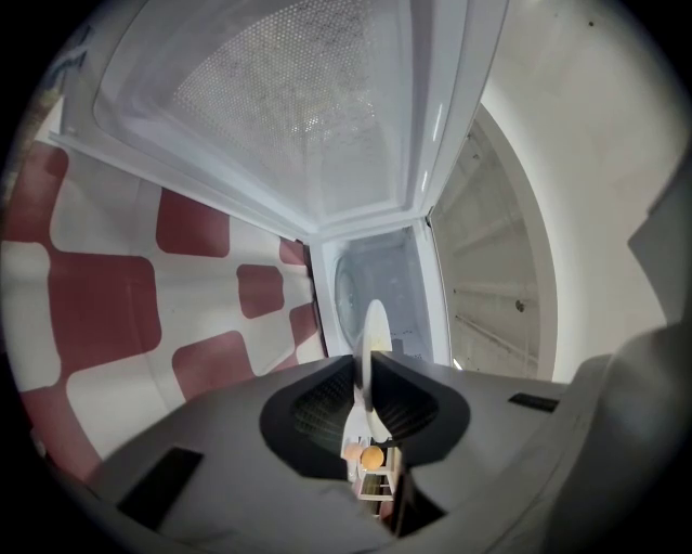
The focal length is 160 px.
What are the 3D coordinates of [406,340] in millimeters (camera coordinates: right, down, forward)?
(178, 190, 448)

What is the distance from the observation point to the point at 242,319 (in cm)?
16.8

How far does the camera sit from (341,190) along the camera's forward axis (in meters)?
0.175

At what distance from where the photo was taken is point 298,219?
21.7 cm

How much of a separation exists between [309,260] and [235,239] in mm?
170

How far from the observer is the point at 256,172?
0.121m

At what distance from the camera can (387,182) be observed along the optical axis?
0.165m

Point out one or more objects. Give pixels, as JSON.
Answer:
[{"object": "plate", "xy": [374, 330]}]

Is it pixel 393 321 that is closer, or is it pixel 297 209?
pixel 297 209

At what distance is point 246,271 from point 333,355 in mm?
228

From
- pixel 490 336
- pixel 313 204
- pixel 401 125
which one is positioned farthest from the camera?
pixel 490 336

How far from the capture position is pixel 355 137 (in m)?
0.103

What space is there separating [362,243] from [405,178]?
1.095ft

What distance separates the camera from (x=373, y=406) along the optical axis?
9.4 cm

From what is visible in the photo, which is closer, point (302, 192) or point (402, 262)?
point (302, 192)

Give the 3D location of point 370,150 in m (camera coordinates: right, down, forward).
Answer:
(0.020, -0.108, 0.116)

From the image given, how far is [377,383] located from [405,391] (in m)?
0.028

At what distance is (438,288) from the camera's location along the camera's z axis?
0.262 metres
